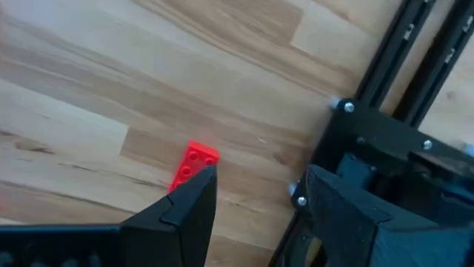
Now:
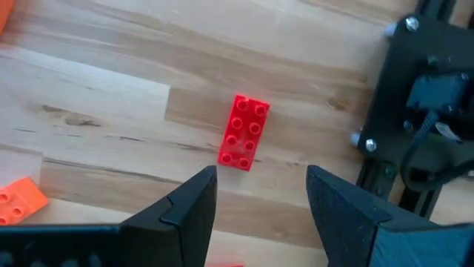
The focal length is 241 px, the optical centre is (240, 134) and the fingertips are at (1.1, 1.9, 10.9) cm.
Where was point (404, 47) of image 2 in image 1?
[341, 123]
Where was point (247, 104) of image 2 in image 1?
[200, 150]
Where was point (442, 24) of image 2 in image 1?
[373, 110]
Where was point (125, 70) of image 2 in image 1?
[84, 105]
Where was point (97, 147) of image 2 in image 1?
[48, 172]
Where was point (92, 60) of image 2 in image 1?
[52, 92]
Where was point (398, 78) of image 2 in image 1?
[333, 147]
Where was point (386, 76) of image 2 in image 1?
[325, 143]
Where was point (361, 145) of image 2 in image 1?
[294, 198]
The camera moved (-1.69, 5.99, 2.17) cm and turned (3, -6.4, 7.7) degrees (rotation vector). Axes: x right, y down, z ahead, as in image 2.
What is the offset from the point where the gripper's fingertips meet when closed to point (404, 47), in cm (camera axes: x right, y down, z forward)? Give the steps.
Same point in image 1: (341, 123)
Lens distortion: small
With the camera's turn undone = (341, 123) rotated by (-3, 6.4, -7.7) degrees = (372, 119)
Parallax in y = 119 − 47 = 72 px
Pixels from centre = 119 − 134 = -15 px
Depth = (focal length × move down − pixels from centre × move ahead) ÷ parallax = (241 × 5.99 − (-15) × 2.17) ÷ 72 = (1443.59 − (-32.55)) ÷ 72 = 1476.14 ÷ 72 = 20.5 cm
Right of the camera ≈ 14.2 cm
Down from the camera ≈ -7.4 cm
From the fingertips = (right, down, depth) − fingertips = (14.2, -7.4, 20.5) − (1.1, 1.9, 10.9) = (13.1, -9.3, 9.6) cm
Between the fingers? no
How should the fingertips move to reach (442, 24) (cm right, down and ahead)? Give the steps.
Same point in image 1: (373, 110)
Lens distortion: small
With the camera's turn undone = (373, 110) rotated by (-3, 6.4, -7.7) degrees = (406, 101)
Parallax in y = 101 − 24 = 77 px
Pixels from centre = 101 − 134 = -33 px
Depth = (focal length × move down − pixels from centre × move ahead) ÷ parallax = (241 × 5.99 − (-33) × 2.17) ÷ 77 = (1443.59 − (-71.61)) ÷ 77 = 1515.2 ÷ 77 = 19.7 cm
Right of the camera ≈ 16.7 cm
Down from the camera ≈ -9.1 cm
From the fingertips = (right, down, depth) − fingertips = (16.7, -9.1, 19.7) − (1.1, 1.9, 10.9) = (15.6, -11.0, 8.8) cm
Between the fingers? no
